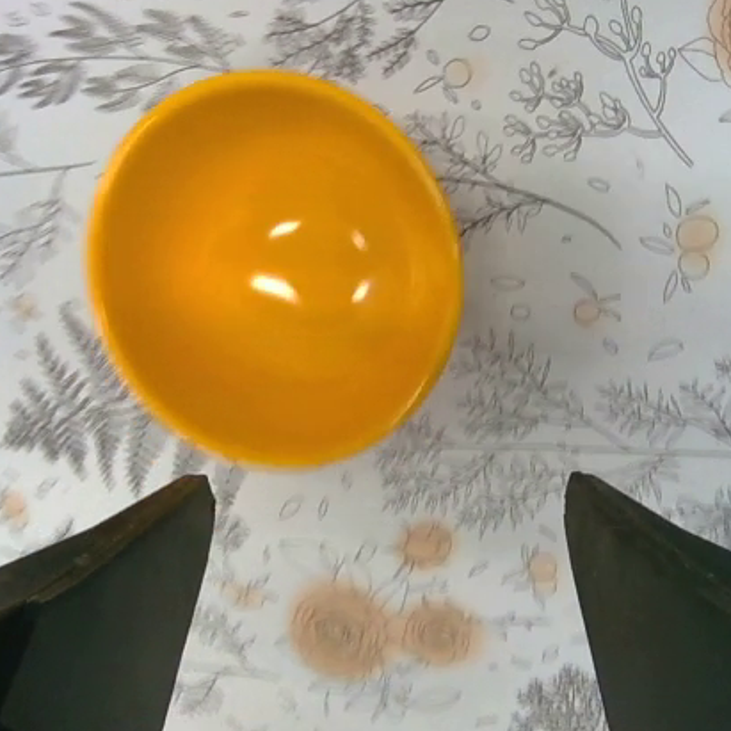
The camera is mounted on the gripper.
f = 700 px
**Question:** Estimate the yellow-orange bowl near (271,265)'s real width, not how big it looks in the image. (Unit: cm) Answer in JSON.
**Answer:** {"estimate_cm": 10.9}

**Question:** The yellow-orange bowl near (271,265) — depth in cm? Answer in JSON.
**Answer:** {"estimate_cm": 23.8}

